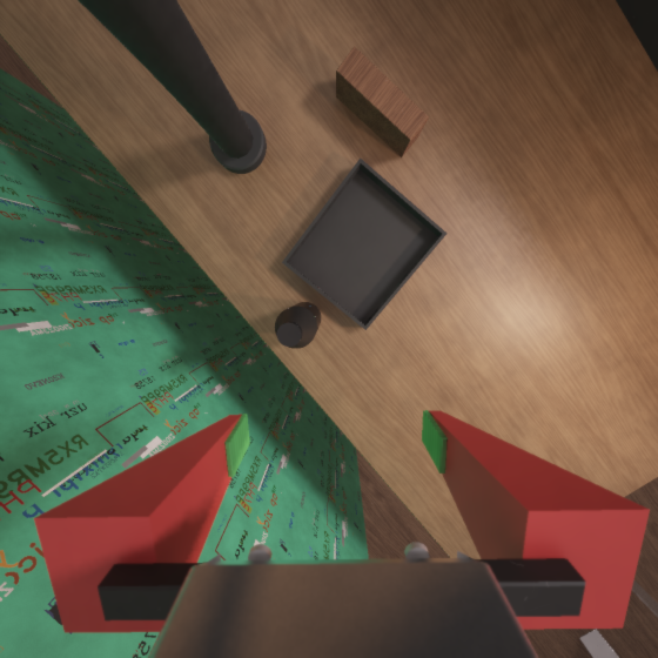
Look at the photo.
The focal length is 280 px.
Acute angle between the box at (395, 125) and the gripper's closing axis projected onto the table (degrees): 42
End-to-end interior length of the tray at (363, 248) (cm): 20
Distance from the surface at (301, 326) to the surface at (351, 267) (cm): 18
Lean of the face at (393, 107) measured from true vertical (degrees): 90
